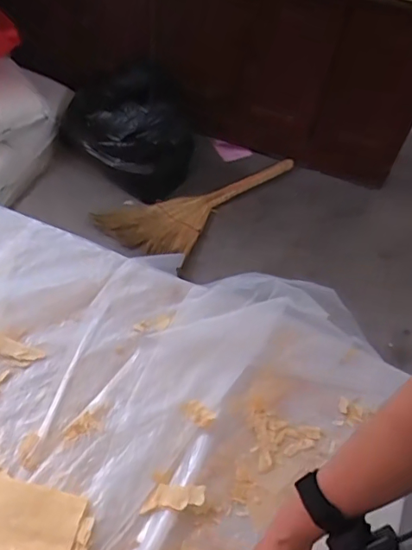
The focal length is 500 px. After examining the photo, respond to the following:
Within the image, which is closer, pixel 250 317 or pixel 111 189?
pixel 250 317

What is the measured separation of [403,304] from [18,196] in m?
1.425

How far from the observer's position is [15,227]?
3.483 ft

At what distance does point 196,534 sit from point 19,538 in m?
0.256

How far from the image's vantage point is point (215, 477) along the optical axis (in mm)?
789

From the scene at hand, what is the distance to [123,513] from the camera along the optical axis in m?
0.742

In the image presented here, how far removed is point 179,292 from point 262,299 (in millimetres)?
165

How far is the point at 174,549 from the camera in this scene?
2.385ft

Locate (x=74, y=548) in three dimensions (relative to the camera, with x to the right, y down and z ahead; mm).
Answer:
(-188, 391, 698)

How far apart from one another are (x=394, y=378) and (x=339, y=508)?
20.11 inches

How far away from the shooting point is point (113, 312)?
0.951 meters

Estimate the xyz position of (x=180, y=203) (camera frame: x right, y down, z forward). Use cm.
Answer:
(-9.1, -25.8, 180.4)

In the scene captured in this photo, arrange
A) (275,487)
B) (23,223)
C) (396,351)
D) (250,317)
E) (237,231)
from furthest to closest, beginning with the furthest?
(237,231) → (396,351) → (23,223) → (250,317) → (275,487)

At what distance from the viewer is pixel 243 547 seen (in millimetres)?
734

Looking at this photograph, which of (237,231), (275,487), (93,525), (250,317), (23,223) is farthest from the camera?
(237,231)

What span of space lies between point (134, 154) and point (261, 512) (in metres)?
1.294

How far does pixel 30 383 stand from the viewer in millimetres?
860

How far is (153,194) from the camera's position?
72.38 inches

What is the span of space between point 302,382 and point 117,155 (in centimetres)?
116.9

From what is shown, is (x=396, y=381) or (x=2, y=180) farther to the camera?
(x=2, y=180)

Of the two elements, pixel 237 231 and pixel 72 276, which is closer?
pixel 72 276

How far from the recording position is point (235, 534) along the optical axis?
74.2cm

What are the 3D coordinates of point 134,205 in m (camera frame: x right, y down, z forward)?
(-0.258, -0.247, 1.790)
